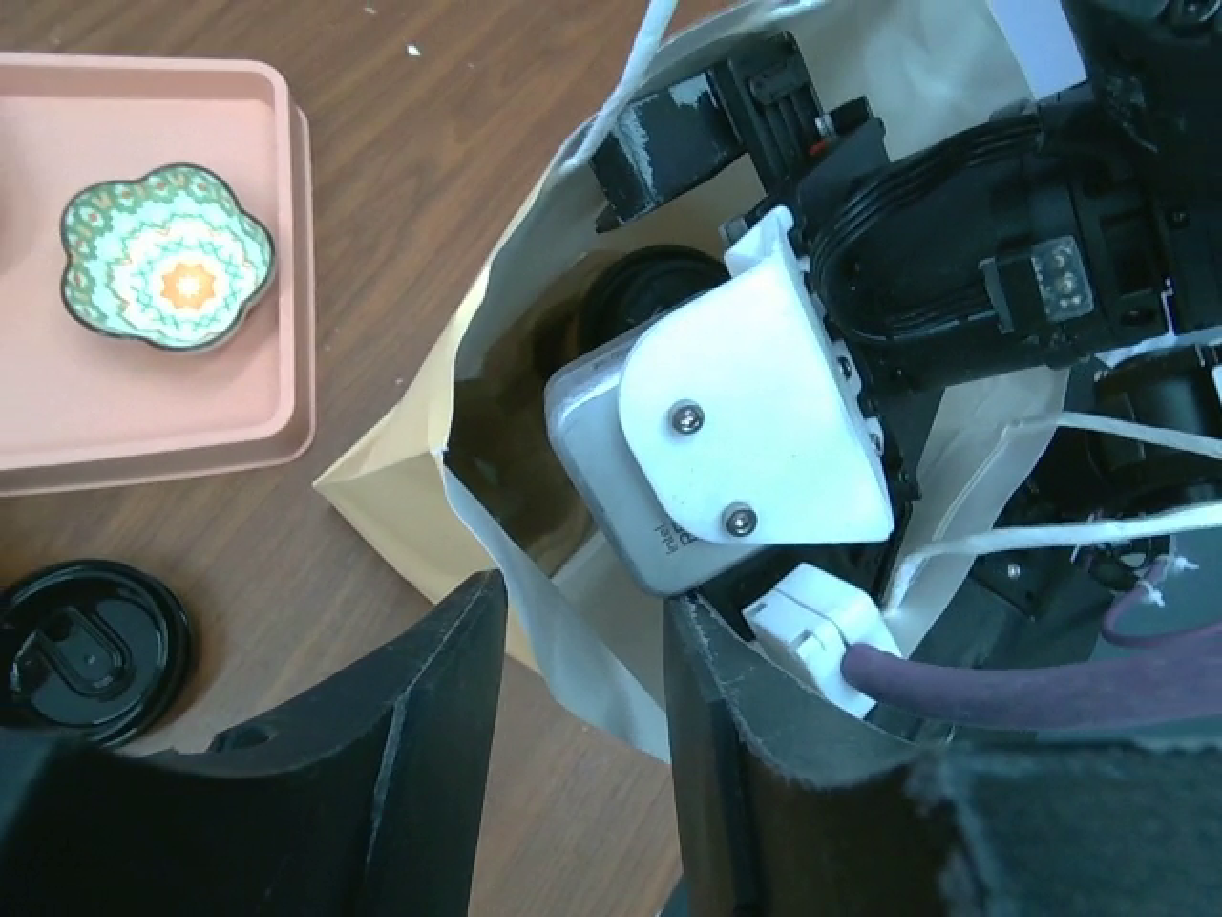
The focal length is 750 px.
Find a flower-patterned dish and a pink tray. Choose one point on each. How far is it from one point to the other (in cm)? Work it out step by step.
Flower-patterned dish: at (167, 258), depth ~ 39.4 cm
Pink tray: at (170, 430), depth ~ 38.5 cm
Gap in the image plane ~ 9.3 cm
Depth gap = 39.4 - 38.5 = 0.9 cm
Total distance = sqrt(gap in the image plane**2 + depth gap**2) = sqrt(9.3**2 + 0.9**2) = 9.3 cm
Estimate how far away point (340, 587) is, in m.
0.399
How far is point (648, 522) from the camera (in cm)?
13.1
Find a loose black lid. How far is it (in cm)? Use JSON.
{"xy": [86, 652], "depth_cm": 34.9}
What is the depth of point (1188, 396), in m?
0.376
